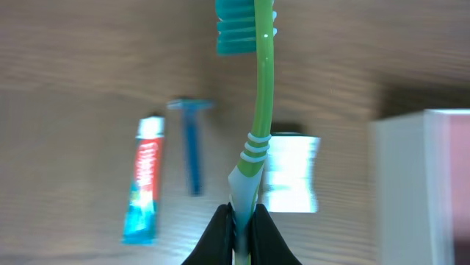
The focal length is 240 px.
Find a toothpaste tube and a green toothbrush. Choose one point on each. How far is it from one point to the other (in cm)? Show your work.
Toothpaste tube: pixel (139, 221), depth ~ 27.7 cm
Green toothbrush: pixel (247, 15), depth ~ 7.7 cm
Offset across the image ~ 18.3 cm
Depth offset = 27.7 - 7.7 = 20.0 cm
Total distance = sqrt(offset across the image**2 + depth offset**2) = sqrt(18.3**2 + 20.0**2) = 27.1 cm
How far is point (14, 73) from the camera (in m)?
0.284
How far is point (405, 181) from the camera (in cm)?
25.5
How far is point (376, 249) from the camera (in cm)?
29.8
